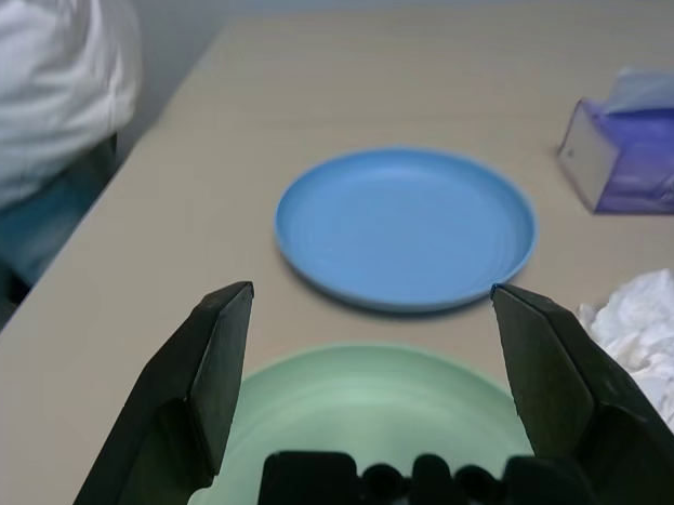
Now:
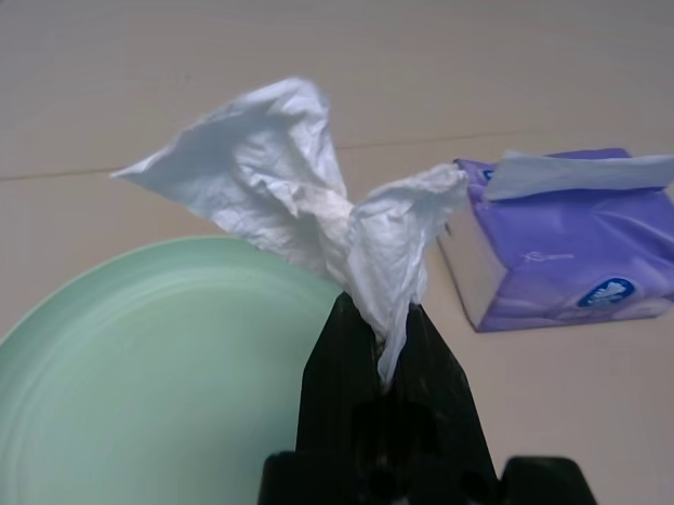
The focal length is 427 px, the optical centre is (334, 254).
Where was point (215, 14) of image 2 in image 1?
[362, 39]
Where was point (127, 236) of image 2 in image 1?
[329, 159]
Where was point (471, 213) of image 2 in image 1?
[590, 126]
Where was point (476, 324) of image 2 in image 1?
[593, 207]
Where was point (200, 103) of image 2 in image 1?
[363, 91]
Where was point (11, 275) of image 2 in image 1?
[259, 176]
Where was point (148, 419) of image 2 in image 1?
[369, 238]
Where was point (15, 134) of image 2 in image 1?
[237, 109]
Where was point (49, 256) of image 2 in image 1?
[280, 168]
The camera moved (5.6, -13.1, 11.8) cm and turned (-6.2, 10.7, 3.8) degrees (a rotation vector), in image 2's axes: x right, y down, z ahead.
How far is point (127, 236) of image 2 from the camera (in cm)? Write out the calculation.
In image 1: (329, 159)
Lens distortion: small
Corrected for the turn = (329, 159) rotated by (6.2, -10.7, -3.8) degrees = (238, 110)
Shift in y = 110 − 236 = -126 px
Pixels from centre = 110 − 254 = -144 px
Depth = (focal length × move down − pixels from centre × move ahead) ÷ shift = (427 × (-13.1) − (-144) × 11.8) ÷ (-126) = (-5593.7 − (-1699.2)) ÷ (-126) = -3894.5 ÷ (-126) = 30.9 cm
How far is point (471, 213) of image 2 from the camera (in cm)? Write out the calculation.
In image 1: (590, 126)
Lens distortion: small
Corrected for the turn = (590, 126) rotated by (6.2, -10.7, -3.8) degrees = (489, 74)
Shift in y = 74 − 213 = -139 px
Pixels from centre = 74 − 254 = -180 px
Depth = (focal length × move down − pixels from centre × move ahead) ÷ shift = (427 × (-13.1) − (-180) × 11.8) ÷ (-139) = (-5593.7 − (-2124)) ÷ (-139) = -3469.7 ÷ (-139) = 25.0 cm
